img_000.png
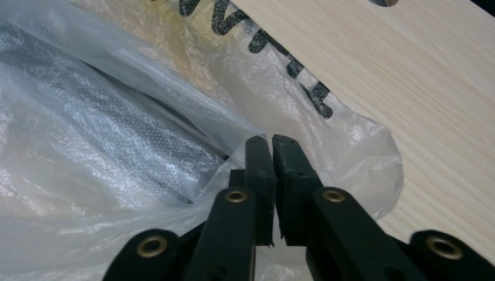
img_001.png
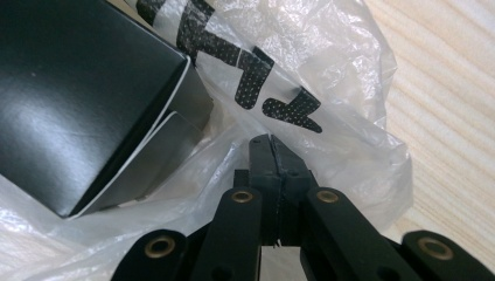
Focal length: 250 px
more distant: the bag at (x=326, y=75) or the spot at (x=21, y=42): bag at (x=326, y=75)
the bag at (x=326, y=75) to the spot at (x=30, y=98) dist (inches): 3.7
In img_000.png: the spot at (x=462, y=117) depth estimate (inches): 8.9
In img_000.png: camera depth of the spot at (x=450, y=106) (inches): 8.9
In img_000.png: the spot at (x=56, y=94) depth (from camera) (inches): 6.7
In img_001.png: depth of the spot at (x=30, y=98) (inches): 2.4
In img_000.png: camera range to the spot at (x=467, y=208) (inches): 7.7
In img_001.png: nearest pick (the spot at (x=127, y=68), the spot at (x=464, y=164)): spot at (x=127, y=68)
